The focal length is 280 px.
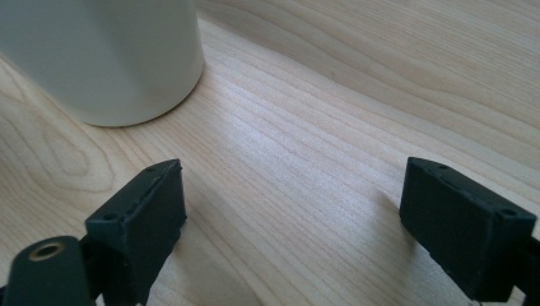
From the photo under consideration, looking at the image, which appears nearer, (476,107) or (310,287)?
(310,287)

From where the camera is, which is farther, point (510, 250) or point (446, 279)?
point (446, 279)

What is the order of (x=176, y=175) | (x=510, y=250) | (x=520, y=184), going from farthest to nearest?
(x=520, y=184) → (x=176, y=175) → (x=510, y=250)

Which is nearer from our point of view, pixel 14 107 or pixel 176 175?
pixel 176 175

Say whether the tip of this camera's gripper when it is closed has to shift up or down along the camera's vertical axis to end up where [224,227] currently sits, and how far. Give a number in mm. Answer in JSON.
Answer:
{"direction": "down", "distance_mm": 20}

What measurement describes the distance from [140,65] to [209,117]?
3.6cm

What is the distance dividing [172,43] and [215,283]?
86 mm

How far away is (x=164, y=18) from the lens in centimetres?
9.2

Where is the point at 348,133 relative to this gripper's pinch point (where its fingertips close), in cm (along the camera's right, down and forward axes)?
(2.5, -1.5, 0.8)

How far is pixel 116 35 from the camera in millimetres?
83

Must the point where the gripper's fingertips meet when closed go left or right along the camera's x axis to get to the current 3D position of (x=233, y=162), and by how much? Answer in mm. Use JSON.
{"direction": "left", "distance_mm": 23}

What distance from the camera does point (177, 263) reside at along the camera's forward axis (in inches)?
3.70

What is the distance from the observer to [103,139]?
11.7 centimetres

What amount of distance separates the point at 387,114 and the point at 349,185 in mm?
41

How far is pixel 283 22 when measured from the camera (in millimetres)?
155

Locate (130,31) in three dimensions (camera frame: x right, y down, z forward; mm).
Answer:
(-43, -38, 85)

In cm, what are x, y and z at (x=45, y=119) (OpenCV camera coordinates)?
(-10.0, -1.5, 12.2)

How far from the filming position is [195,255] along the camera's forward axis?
0.095m

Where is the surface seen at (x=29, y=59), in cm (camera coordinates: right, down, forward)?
(-7.2, -2.8, 8.3)

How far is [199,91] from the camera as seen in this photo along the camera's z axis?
131mm

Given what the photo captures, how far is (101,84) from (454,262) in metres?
0.119

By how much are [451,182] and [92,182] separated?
12.1cm

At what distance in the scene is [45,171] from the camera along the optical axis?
110 mm

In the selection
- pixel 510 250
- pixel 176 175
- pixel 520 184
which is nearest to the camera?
pixel 510 250

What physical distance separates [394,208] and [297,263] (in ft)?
0.138

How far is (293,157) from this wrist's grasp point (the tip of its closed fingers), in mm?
5

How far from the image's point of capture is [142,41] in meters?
0.090
